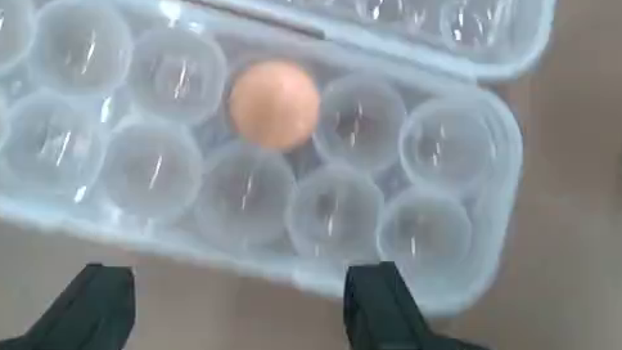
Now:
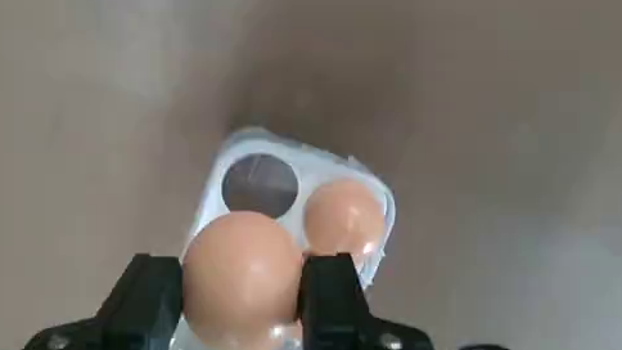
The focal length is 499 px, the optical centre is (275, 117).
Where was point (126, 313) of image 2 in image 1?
on the gripper
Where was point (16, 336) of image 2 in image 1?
out of view
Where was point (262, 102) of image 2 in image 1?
out of view
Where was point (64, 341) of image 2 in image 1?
on the gripper
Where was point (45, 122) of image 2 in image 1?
out of view
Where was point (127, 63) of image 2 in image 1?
out of view
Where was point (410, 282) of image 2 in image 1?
out of view
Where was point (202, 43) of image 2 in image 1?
out of view
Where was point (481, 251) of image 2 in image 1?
out of view
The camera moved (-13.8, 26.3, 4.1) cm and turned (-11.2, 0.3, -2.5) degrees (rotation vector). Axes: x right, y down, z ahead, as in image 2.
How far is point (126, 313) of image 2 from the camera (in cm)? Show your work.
Same point in image 1: it moves with the camera, so can't triangulate
Depth by eye ≈ 10.6 cm
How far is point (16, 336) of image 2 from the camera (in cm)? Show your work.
Same point in image 1: out of view, so can't triangulate
Depth by eye ≈ 30.1 cm
